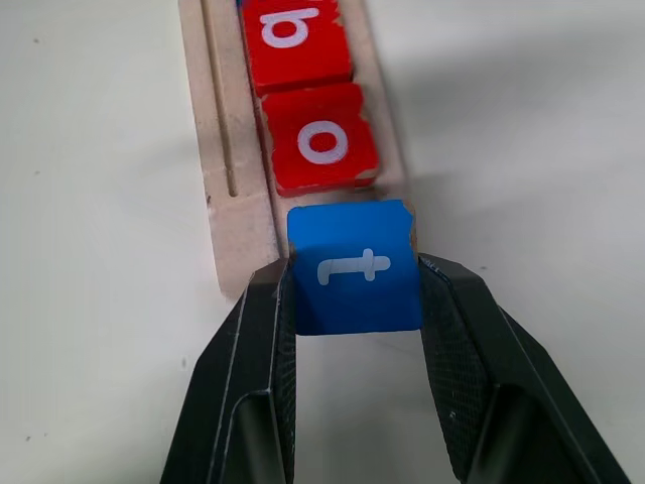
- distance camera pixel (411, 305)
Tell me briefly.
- Around 9.2 cm.
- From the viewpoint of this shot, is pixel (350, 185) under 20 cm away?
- Yes.
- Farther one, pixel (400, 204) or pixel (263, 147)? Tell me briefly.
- I'd go with pixel (263, 147).
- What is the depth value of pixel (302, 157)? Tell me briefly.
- The depth is 13.3 cm.
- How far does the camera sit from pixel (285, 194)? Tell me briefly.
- 13.5 cm.
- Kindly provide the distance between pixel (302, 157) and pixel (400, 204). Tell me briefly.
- Straight line: 4.7 cm.
